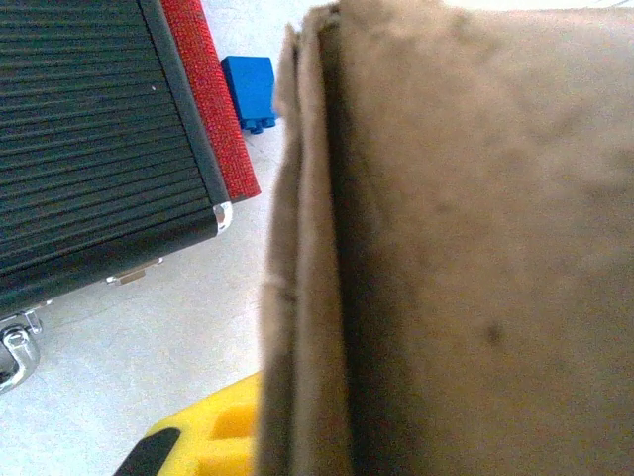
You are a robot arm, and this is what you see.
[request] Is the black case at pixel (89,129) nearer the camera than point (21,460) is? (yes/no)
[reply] yes
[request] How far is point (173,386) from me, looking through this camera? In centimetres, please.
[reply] ~23.3 cm
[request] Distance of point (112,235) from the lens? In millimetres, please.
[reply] ~158 mm
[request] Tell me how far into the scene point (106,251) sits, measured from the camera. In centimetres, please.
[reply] ~15.7 cm
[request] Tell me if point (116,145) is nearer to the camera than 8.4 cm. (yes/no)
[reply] no
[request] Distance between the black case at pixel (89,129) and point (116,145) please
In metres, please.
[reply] ~0.011 m
